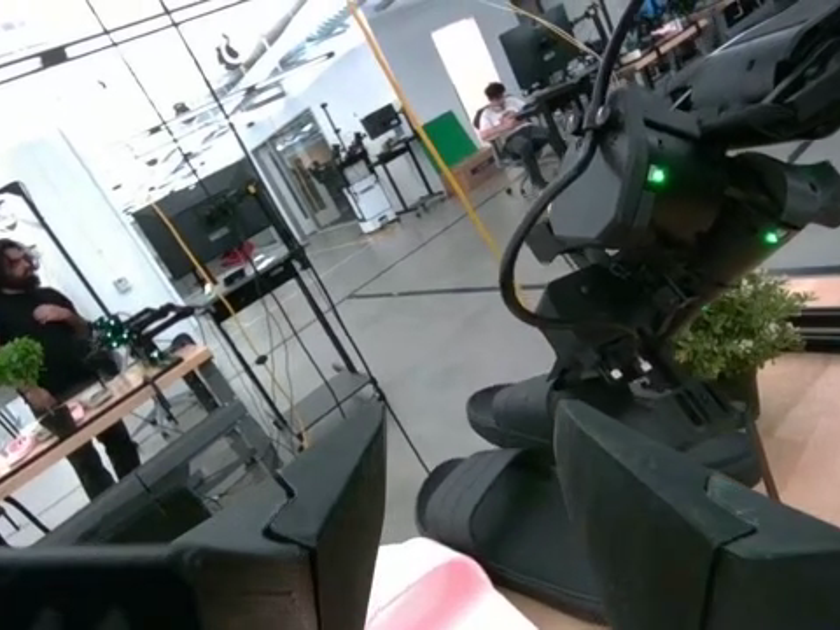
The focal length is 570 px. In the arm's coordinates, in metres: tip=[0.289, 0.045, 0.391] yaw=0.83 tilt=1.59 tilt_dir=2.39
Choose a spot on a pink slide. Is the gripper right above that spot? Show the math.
Pink slide: at (434, 594)
Spot straight below the gripper: below the picture
Gap right in the picture ≈ -0.094 m
Gap up in the picture ≈ 0.199 m
Picture right, in the arm's axes = (cos(yaw), sin(yaw)) = (cos(0.83), sin(0.83)) = (0.675, 0.738)
Picture up, in the arm's axes = (-sin(yaw), cos(yaw)) = (-0.738, 0.675)
Move = gap right × picture right + gap up × picture up = -0.094 × (0.675, 0.738) + 0.199 × (-0.738, 0.675) = (-0.210, 0.065) m
Target = tip + move = (0.289, 0.045) + (-0.210, 0.065) = (0.079, 0.110) m
Distance to move = √((-0.210)² + 0.065²) = 0.220 m
Lined up (within 0.02 m)? 0.220 ≥ 0.02, so no
